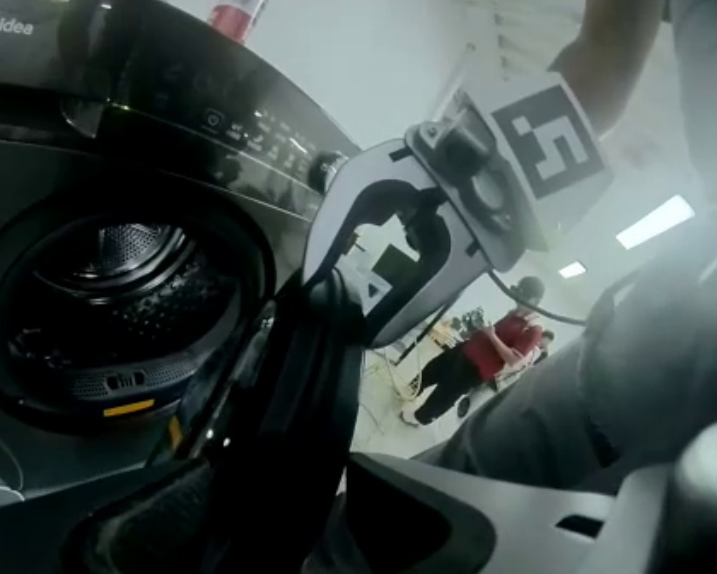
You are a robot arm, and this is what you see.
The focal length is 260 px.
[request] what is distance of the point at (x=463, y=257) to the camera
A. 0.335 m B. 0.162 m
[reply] B
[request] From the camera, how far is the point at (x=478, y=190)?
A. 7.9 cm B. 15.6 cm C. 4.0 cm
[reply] B
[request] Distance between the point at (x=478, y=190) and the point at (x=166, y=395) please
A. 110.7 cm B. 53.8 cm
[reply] B
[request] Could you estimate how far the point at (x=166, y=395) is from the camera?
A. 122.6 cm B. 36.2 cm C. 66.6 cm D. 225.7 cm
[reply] B
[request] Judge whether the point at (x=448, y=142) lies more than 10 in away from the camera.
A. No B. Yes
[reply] A
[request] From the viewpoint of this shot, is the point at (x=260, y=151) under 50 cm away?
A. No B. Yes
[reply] B
